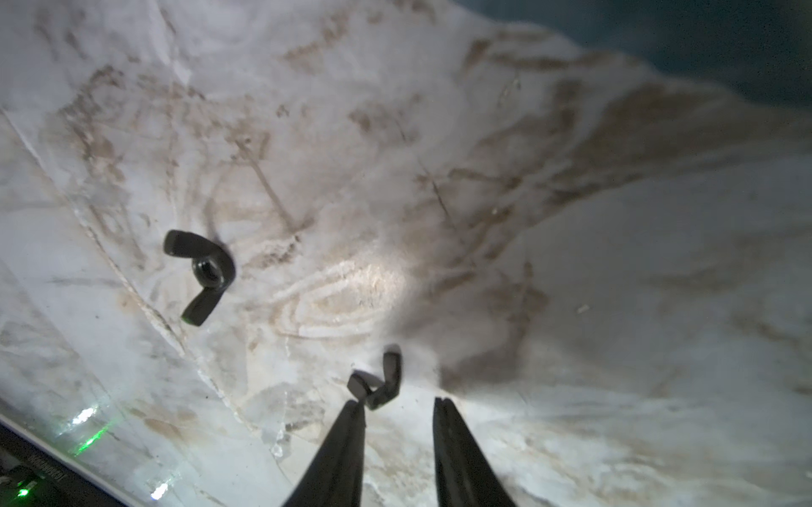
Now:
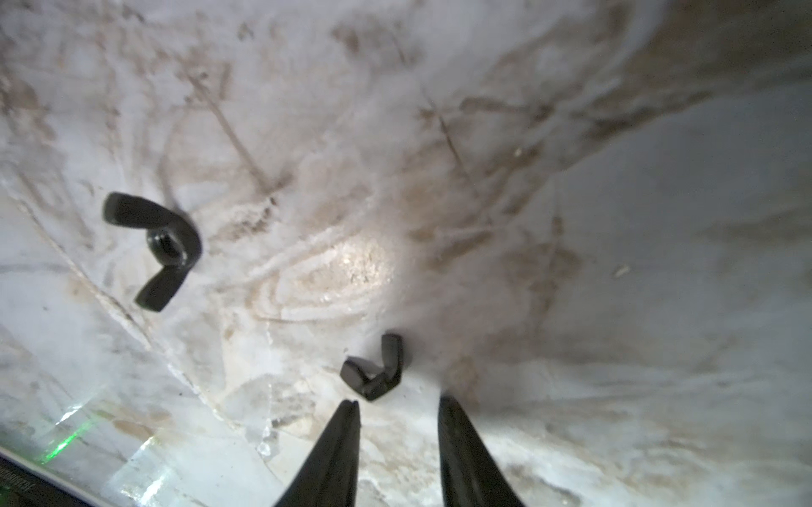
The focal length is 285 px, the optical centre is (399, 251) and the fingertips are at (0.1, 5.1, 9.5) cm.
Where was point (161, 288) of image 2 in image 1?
[202, 306]
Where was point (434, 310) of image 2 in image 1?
[428, 334]
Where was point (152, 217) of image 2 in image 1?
[198, 249]
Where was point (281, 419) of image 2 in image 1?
[294, 424]
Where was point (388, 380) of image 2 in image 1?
[388, 393]
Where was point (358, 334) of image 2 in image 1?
[364, 351]
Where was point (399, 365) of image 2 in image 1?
[398, 380]
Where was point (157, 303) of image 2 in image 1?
[198, 319]
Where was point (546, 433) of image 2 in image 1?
[525, 446]
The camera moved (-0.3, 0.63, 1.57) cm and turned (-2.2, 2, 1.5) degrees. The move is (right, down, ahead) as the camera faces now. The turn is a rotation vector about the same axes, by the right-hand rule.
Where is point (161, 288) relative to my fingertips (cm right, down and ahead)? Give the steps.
In image 1: (202, 306)
Lens distortion: small
Corrected for the turn = (202, 306) rotated by (2.2, -2, -1.5) degrees = (190, 301)
Parallax in x = 190 - 161 = 29 px
Pixels from centre = 190 - 399 = -209 px
Depth = (focal length * move right - pixels from centre * move ahead) / parallax = (285 * (-0.3) - (-209) * 1.57) / 29 = (-85.5 - (-328.13)) / 29 = 242.63 / 29 = 8.4 cm
Right of the camera = (x - centre x) * depth / focal length = (161 - 399) * 8.4 / 285 = -7.0 cm
Down from the camera = (y - centre y) * depth / focal length = (288 - 251) * 8.4 / 285 = 1.1 cm
Offset = (right, down, depth) - fingertips = (-7.0, 1.1, 8.4) - (0.1, 5.1, 9.5) = (-7.1, -4.0, -1.1) cm
Between the fingers? no
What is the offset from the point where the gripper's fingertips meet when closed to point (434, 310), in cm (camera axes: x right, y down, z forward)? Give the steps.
In image 1: (428, 334)
Lens distortion: small
Corrected for the turn = (428, 334) rotated by (2.2, -2, -1.5) degrees = (420, 321)
Parallax in x = 420 - 434 = -14 px
Pixels from centre = 420 - 399 = 21 px
Depth = (focal length * move right - pixels from centre * move ahead) / parallax = (285 * (-0.3) - 21 * 1.57) / (-14) = (-85.5 - 32.97) / (-14) = -118.47 / (-14) = 8.5 cm
Right of the camera ≈ 1.0 cm
Down from the camera ≈ 1.6 cm
Offset = (right, down, depth) - fingertips = (1.0, 1.6, 8.5) - (0.1, 5.1, 9.5) = (0.9, -3.5, -1.0) cm
Between the fingers? no
